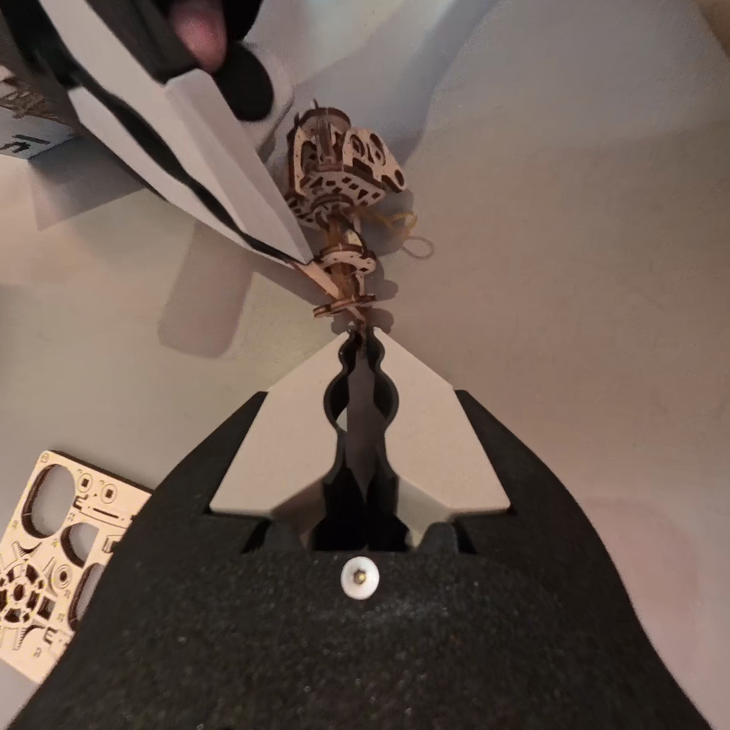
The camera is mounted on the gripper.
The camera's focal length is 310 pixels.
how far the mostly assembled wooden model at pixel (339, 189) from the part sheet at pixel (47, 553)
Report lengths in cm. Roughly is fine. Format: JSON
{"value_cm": 22}

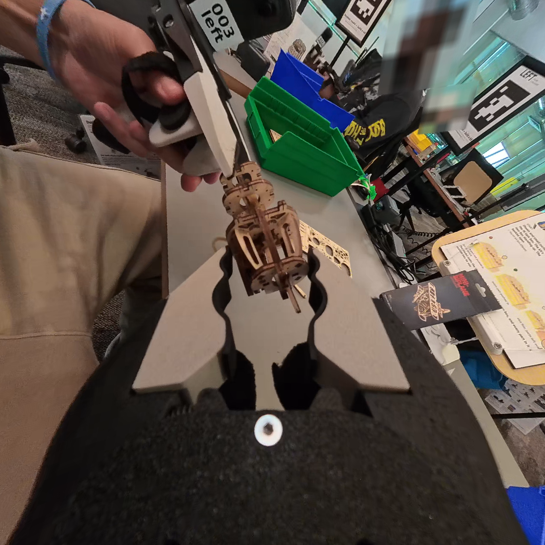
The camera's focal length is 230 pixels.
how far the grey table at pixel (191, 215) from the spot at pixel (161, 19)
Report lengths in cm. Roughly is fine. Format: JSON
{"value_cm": 22}

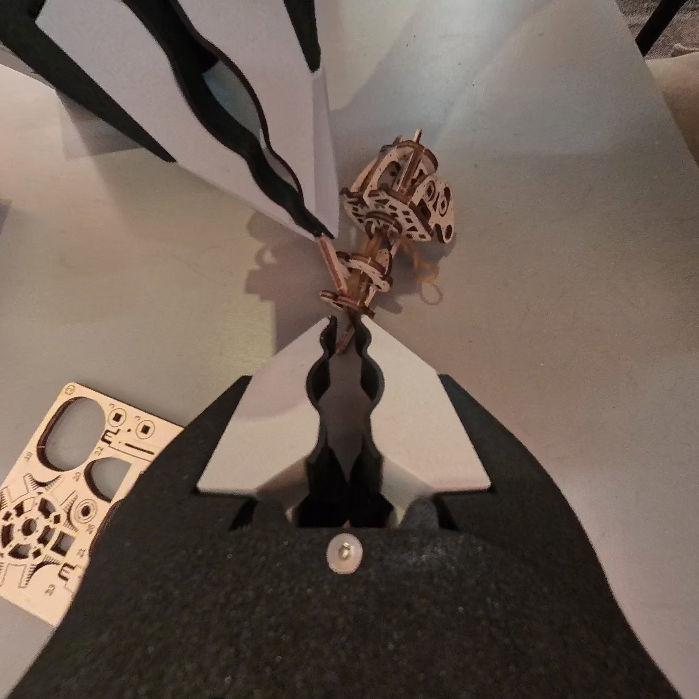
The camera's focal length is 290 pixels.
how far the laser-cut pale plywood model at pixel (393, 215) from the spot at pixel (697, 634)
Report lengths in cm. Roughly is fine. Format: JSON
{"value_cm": 22}

